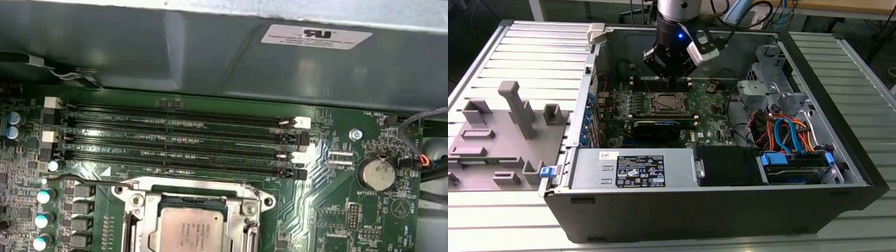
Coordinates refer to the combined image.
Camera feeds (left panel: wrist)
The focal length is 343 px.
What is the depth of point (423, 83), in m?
0.150
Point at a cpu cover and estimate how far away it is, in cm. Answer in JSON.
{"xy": [190, 191], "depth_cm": 21.3}
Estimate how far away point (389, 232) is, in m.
0.215
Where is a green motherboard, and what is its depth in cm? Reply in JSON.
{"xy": [338, 218], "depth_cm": 21.5}
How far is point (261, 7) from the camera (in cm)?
6.7
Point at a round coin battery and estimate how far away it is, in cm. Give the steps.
Location: (377, 173)
Opposite edges: (356, 174), (395, 174)
Size in pixels = 395 − 356 = 39 px
Real size ≈ 2.3 cm
Depth = focal length × real size / size in pixels = 343 × 2.3 / 39 = 20.2 cm
